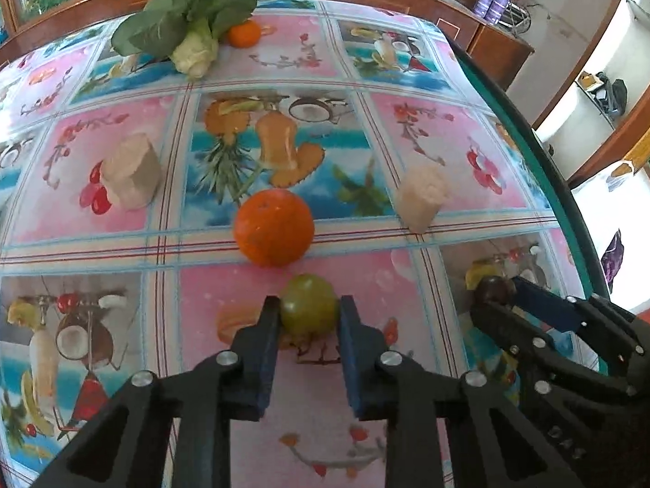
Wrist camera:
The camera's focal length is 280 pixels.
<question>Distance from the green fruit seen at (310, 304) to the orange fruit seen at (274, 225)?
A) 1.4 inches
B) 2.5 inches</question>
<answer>A</answer>
